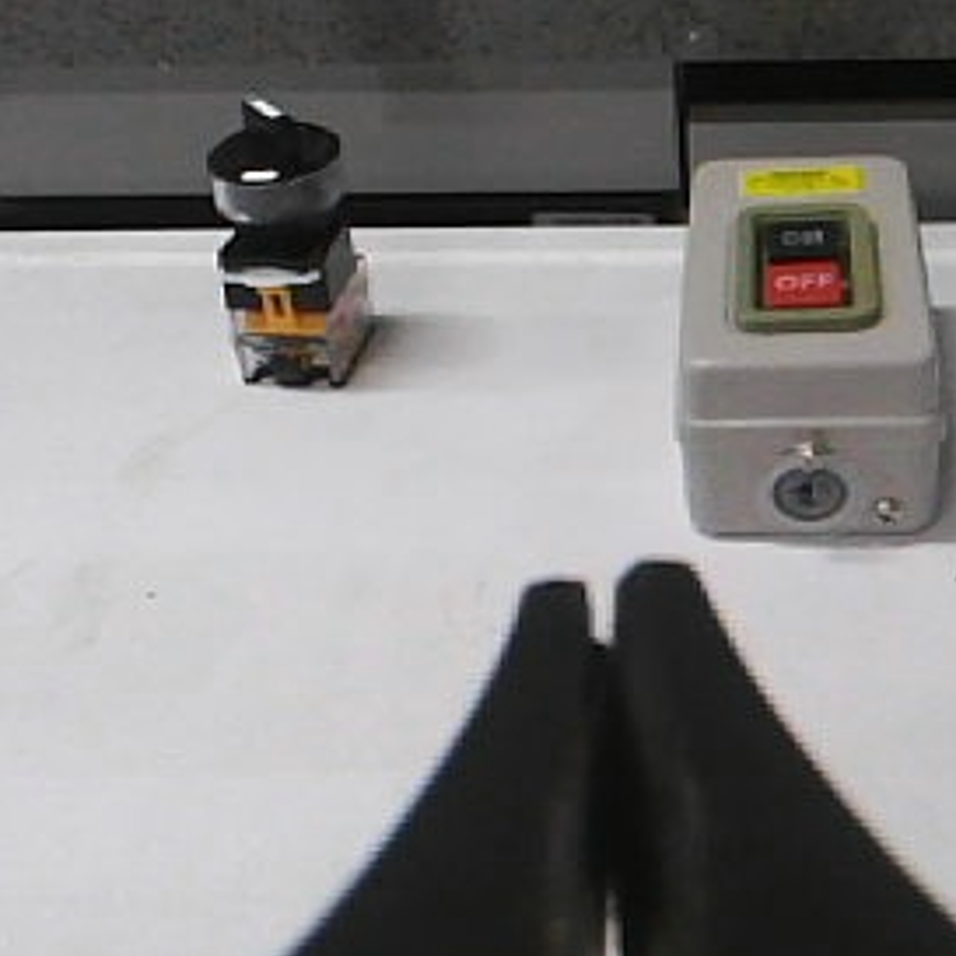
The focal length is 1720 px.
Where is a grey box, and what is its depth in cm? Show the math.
Location: (810, 348)
Edges: (681, 346), (940, 346)
Size in the image = 940 − 681 = 259 px
Physical size ≈ 5.6 cm
Distance from the camera = focal length × physical size / size in the image = 1720 × 5.6 / 259 = 37.2 cm
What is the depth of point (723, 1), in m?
0.486
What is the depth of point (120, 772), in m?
0.346
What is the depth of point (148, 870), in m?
0.324
